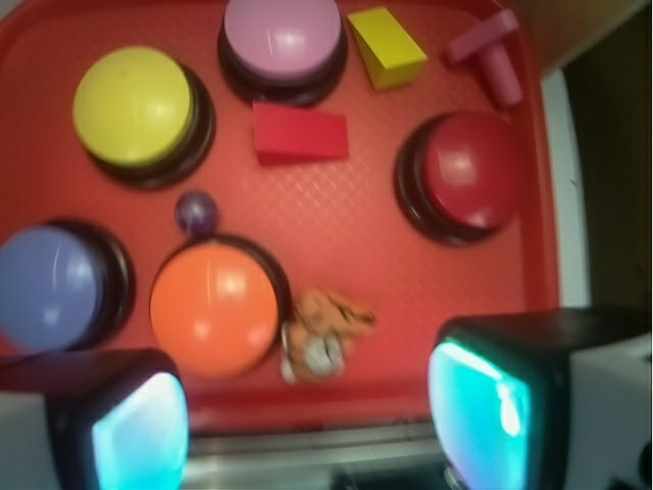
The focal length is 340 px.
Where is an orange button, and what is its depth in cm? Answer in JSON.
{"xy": [214, 311], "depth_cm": 18.3}
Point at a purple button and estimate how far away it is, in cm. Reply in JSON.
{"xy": [284, 40], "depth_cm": 19.7}
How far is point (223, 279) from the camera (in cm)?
18.5
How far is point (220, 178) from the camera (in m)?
0.220
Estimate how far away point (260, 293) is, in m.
0.188
